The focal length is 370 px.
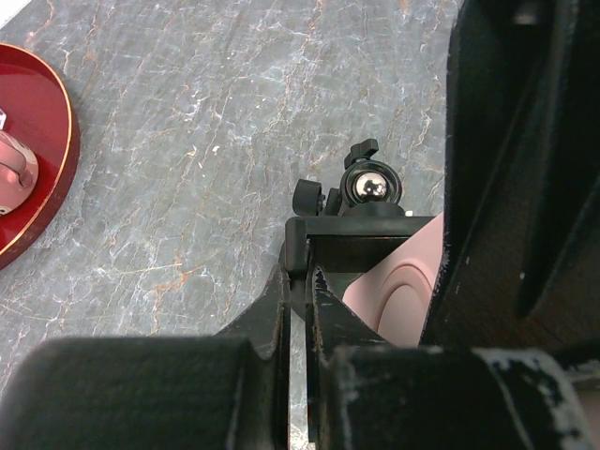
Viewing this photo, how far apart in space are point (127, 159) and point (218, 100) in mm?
115

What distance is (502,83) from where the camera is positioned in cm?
6.1

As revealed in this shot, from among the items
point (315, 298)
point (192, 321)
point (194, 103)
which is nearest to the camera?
point (315, 298)

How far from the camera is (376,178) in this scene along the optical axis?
6.94 inches

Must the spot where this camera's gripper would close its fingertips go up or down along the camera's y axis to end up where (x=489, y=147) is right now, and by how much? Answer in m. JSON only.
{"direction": "up", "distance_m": 0.033}

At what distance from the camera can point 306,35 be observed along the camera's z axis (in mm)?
417

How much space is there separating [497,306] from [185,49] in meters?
0.458

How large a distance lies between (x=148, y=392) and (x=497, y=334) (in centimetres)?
5.4

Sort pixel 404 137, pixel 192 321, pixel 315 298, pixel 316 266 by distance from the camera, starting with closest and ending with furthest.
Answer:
pixel 315 298
pixel 316 266
pixel 192 321
pixel 404 137

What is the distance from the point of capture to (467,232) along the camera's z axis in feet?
0.236

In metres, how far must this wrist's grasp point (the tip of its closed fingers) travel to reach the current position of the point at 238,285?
0.192

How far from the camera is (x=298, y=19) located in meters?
0.426

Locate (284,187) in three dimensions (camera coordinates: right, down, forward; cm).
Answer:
(-2.0, -3.7, 35.7)

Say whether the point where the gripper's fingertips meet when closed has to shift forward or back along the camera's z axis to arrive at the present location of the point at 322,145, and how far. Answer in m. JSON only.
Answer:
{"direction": "forward", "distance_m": 0.219}

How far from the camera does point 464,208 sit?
0.071 metres

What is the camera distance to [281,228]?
344 mm

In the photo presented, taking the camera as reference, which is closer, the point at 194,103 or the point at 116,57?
the point at 194,103

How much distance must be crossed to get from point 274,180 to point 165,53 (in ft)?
0.705

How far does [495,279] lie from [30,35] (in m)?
0.597

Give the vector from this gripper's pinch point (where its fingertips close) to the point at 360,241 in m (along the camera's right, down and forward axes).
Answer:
(0.023, -0.013, -0.008)

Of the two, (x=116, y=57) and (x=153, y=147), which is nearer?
(x=153, y=147)

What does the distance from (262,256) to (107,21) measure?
36.8 cm

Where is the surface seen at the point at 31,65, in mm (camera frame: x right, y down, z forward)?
(-315, -185, 419)

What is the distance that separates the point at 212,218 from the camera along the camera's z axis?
0.352 meters

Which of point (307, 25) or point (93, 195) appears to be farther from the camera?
point (307, 25)

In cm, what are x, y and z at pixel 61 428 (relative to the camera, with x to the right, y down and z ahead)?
(-2.0, 1.7, 3.0)

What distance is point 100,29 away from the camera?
447 mm
